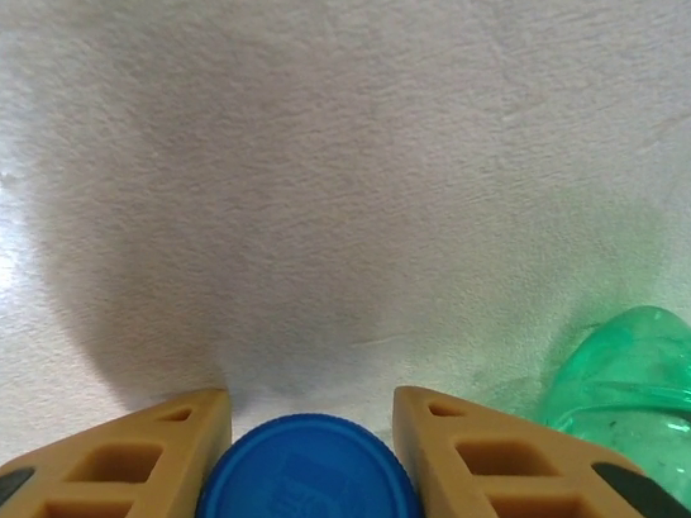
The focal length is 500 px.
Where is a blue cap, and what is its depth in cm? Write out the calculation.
Location: (311, 475)
Opposite edges: (210, 474), (406, 474)
Span in pixels = 406 - 210 = 196 px
Actual span ~ 2.8 cm
Distance = focal length * actual span / span in pixels = 500 * 2.8 / 196 = 7.1 cm
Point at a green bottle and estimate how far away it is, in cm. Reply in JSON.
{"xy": [632, 393], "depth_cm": 10.5}
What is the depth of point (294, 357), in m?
0.089
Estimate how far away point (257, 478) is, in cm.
7.0
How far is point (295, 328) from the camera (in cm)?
8.4
